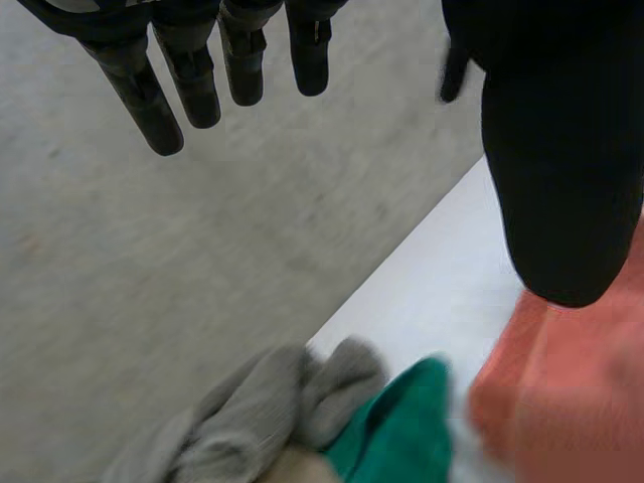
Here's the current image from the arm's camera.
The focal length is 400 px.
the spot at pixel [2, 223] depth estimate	22.2 in
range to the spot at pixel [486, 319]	14.2 in
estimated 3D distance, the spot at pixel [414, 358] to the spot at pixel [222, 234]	15.3 in
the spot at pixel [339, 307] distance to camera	28.0 in
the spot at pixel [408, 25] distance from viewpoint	31.1 in
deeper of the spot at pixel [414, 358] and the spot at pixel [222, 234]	the spot at pixel [222, 234]
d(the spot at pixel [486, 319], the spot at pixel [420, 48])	25.2 in
